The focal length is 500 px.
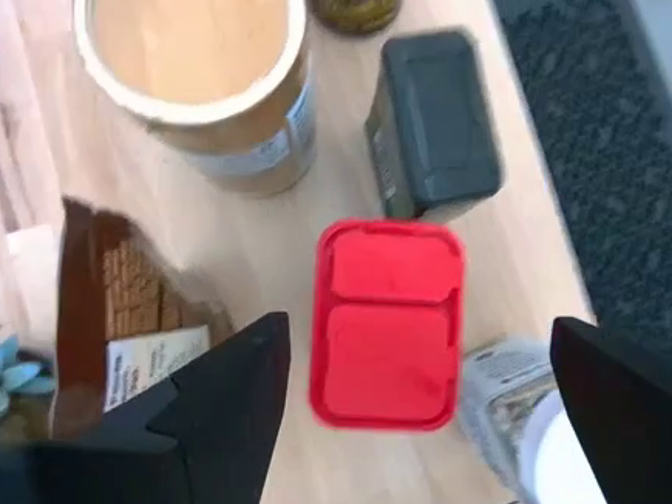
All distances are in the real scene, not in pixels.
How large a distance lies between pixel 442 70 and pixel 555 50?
51.2cm

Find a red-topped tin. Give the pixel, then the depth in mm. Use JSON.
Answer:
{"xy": [386, 325], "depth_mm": 135}

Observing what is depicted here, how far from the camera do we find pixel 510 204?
23.8cm

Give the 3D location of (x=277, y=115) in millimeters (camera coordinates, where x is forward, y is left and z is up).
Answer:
(146, 17, 39)

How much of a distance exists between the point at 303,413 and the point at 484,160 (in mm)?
143

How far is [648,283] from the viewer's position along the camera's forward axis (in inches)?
22.04

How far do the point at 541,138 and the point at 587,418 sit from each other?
0.550m

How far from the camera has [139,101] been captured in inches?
5.04

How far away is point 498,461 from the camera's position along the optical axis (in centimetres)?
15.5

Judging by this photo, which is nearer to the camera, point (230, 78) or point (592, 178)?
point (230, 78)

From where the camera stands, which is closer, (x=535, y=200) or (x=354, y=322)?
(x=354, y=322)

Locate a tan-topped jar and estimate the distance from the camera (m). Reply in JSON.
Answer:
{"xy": [196, 47], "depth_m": 0.131}

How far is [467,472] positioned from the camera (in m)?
0.230

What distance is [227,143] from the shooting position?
0.147m

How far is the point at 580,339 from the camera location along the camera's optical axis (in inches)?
3.53

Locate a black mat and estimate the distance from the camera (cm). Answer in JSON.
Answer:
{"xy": [621, 170], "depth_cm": 57.0}

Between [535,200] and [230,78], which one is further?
[535,200]

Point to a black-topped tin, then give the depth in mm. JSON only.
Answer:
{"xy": [436, 116], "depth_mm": 159}

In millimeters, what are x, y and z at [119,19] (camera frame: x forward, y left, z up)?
(131, 55, 59)

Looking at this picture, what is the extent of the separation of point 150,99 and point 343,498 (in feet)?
0.619

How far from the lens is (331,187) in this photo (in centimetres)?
24.0
